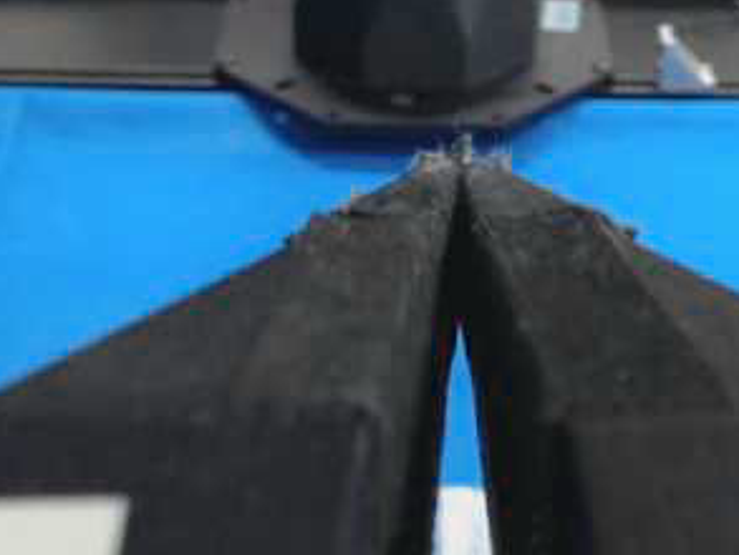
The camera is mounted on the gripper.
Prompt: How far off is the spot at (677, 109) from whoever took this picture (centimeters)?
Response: approximately 82.3 cm

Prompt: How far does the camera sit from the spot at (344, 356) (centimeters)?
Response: approximately 8.9 cm

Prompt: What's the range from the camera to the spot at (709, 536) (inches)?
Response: approximately 2.8 in

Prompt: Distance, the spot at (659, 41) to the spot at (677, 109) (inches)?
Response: approximately 3.4 in

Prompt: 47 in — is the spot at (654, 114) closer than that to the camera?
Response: yes

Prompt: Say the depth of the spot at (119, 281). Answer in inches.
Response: approximately 27.2 in

